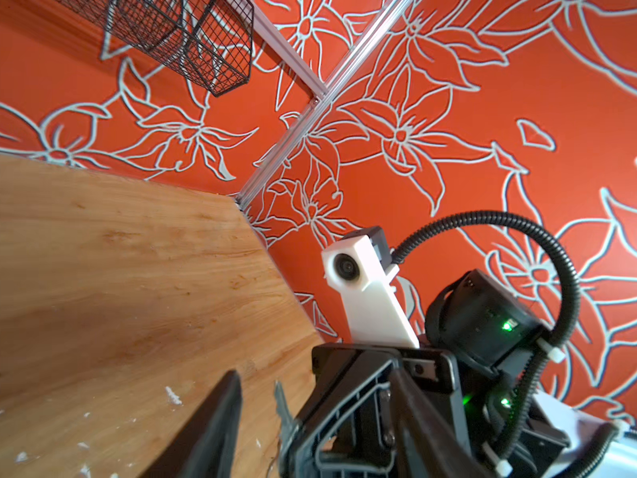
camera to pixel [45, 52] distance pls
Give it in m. ~0.359 meters
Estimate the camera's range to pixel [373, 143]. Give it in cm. ~69.5 centimeters
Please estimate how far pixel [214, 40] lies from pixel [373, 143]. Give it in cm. ~41.3 centimeters
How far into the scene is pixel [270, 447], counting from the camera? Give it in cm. ~40.7 centimeters
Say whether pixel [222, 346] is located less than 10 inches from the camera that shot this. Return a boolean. false
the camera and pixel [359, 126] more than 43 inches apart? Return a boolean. false
